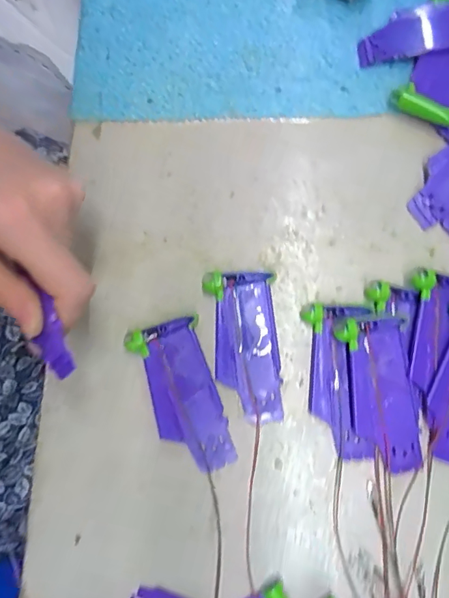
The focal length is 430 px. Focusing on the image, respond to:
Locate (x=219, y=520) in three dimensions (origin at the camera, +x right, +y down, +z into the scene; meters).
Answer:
(0.000, 0.124, 0.255)

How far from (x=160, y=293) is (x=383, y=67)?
0.697ft

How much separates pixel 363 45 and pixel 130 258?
0.696 ft

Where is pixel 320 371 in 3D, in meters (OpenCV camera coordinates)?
(0.061, 0.042, 0.256)

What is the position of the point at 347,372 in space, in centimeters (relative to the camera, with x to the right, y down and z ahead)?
(7.5, 4.2, 24.9)

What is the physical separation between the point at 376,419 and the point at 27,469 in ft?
0.907

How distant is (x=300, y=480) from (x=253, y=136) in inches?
8.53

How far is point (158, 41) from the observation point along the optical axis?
28.6 cm

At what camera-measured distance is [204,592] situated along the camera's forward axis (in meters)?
0.253

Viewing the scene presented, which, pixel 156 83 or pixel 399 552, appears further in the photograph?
pixel 156 83

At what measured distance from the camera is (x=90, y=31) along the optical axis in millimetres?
293

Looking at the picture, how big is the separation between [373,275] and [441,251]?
1.86 inches

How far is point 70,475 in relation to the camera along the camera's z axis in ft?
0.883

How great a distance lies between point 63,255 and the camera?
0.199m

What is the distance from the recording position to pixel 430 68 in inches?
10.13

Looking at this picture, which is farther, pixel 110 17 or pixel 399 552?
pixel 110 17

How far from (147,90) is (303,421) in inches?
9.29

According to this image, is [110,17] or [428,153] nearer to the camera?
[428,153]

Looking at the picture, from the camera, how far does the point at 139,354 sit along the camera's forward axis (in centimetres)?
26.5

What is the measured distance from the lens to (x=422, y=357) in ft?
0.812

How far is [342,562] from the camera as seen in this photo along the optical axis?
24.5 cm
